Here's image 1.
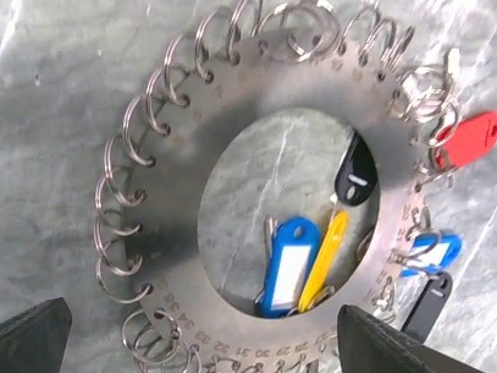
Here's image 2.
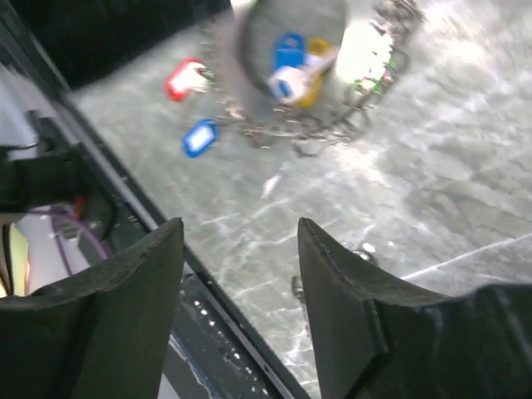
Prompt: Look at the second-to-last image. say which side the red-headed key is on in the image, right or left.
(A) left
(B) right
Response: B

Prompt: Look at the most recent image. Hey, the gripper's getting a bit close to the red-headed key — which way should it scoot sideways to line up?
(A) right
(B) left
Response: B

